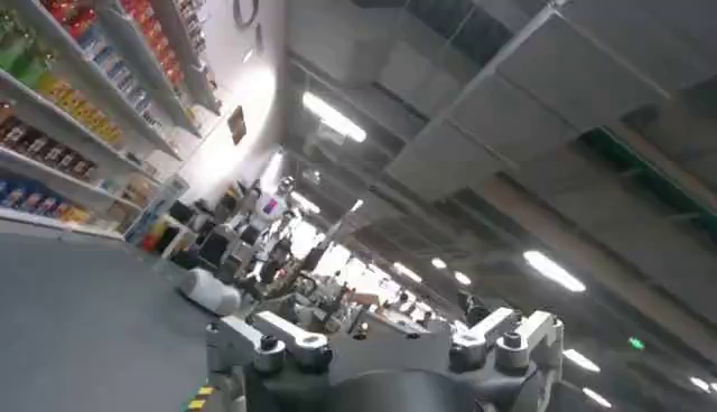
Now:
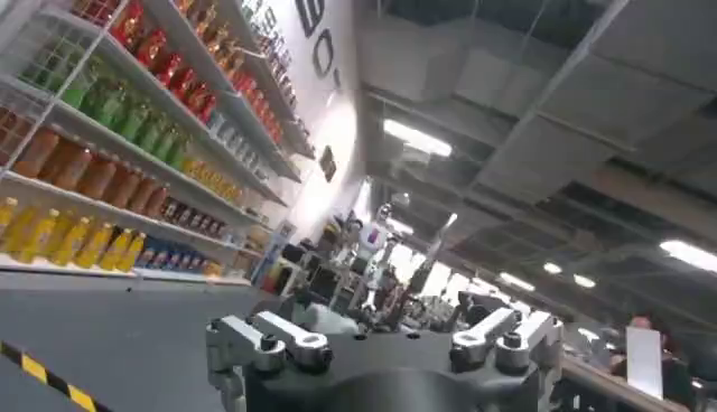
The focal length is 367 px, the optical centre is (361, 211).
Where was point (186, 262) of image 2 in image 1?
[34, 201]
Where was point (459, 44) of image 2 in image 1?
[388, 32]
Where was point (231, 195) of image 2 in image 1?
[107, 134]
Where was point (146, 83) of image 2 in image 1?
out of view
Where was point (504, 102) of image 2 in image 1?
[420, 100]
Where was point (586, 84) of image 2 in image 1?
[489, 99]
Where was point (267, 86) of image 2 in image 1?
[167, 18]
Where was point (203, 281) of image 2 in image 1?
[58, 227]
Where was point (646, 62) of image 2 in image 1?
[538, 91]
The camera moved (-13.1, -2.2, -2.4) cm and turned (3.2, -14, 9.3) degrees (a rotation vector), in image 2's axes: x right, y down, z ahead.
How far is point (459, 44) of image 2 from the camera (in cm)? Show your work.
In image 1: (388, 32)
Lens distortion: small
Corrected for the turn = (388, 32) rotated by (-3.2, 14, -9.3) degrees = (451, 41)
Shift in x = 451 - 459 = -8 px, too small to triangulate
Estimated depth ~ 477.3 cm
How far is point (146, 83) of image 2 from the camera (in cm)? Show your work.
In image 1: out of view, so can't triangulate
Estimated depth ~ 170.5 cm
